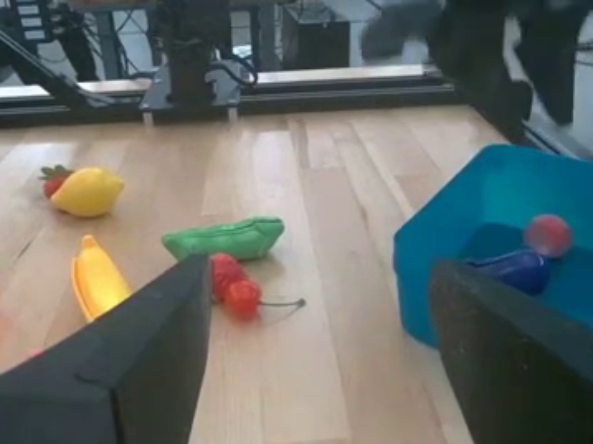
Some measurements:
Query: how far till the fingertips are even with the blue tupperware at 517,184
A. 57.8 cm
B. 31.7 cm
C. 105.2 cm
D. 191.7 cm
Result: B.
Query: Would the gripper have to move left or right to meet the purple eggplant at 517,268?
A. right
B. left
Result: A.
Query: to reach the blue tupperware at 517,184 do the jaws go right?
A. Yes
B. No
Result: A.
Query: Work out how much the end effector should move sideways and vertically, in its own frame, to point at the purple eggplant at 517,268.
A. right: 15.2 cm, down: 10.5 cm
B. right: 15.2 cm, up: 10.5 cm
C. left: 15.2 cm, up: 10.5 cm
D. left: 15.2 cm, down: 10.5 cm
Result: A.
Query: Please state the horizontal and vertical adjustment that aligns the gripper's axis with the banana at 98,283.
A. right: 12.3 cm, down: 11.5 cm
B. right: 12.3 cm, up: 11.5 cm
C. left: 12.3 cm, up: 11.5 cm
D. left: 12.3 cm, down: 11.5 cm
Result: D.
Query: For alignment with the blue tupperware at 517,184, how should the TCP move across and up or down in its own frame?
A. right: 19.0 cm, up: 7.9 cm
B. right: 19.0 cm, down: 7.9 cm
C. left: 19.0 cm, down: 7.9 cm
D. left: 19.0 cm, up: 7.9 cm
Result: B.
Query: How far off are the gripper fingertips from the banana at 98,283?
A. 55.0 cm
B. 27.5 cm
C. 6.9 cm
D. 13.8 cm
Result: B.
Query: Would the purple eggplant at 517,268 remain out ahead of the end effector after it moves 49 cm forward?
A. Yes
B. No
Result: B.
